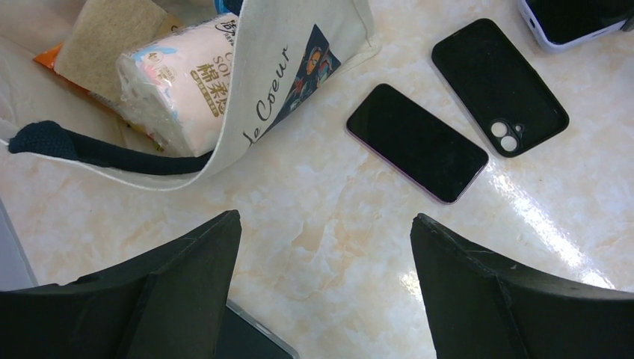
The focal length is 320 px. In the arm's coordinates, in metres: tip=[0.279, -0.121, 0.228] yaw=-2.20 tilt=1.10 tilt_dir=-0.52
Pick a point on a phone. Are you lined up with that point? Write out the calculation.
Phone: pixel (439, 158)
Where the gripper would land if lowered straight down: (361, 238)
Error right in the image ~ 0.086 m
Error up in the image ~ 0.082 m
Image right, in the arm's axes = (cos(yaw), sin(yaw)) = (cos(-2.20), sin(-2.20)) = (-0.589, -0.808)
Image up, in the arm's axes = (-sin(yaw), cos(yaw)) = (0.808, -0.589)
Move = error right * image right + error up * image up = 0.086 * (-0.589, -0.808) + 0.082 * (0.808, -0.589) = (0.016, -0.118) m
New position = tip + move = (0.279, -0.121) + (0.016, -0.118) = (0.295, -0.239) m
Distance to move = sqrt(0.016**2 + (-0.118)**2) = 0.119 m
Lined up (within 0.02 m)? 0.119 >= 0.02, so no
